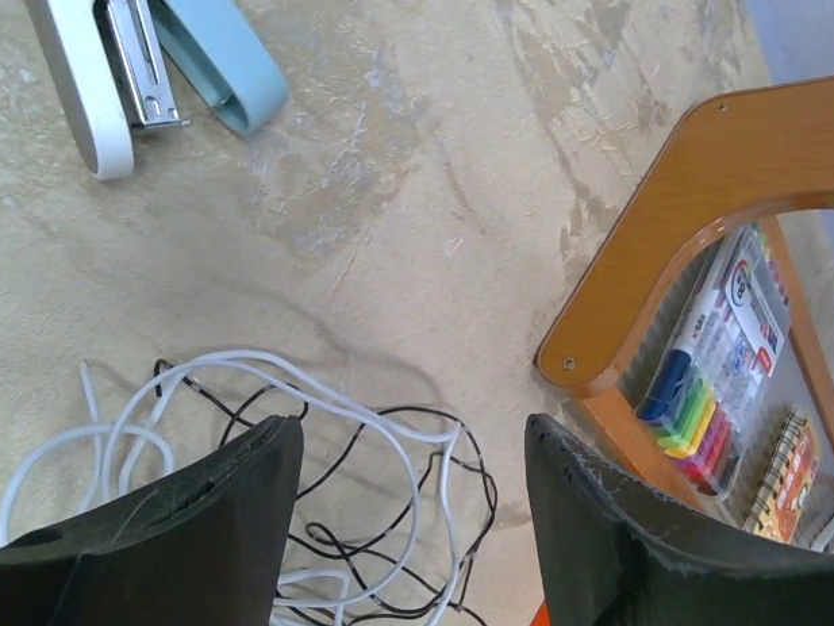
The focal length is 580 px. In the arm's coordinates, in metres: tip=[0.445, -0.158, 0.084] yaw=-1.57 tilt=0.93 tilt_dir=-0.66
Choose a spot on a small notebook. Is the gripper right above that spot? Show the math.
Small notebook: at (784, 486)
Where the gripper would land: (290, 379)
Gap right in the image ≈ 0.363 m
Gap up in the image ≈ -0.127 m
Image right, in the arm's axes = (cos(yaw), sin(yaw)) = (cos(-1.57), sin(-1.57)) = (0.001, -1.000)
Image up, in the arm's axes = (-sin(yaw), cos(yaw)) = (1.000, 0.001)
Move = gap right × image right + gap up × image up = 0.363 × (0.001, -1.000) + (-0.127) × (1.000, 0.001) = (-0.127, -0.363) m
New position = tip + move = (0.445, -0.158) + (-0.127, -0.363) = (0.318, -0.521) m
Distance to move = √((-0.127)² + (-0.363)²) = 0.385 m
Lined up (within 0.02 m)? 0.385 ≥ 0.02, so no
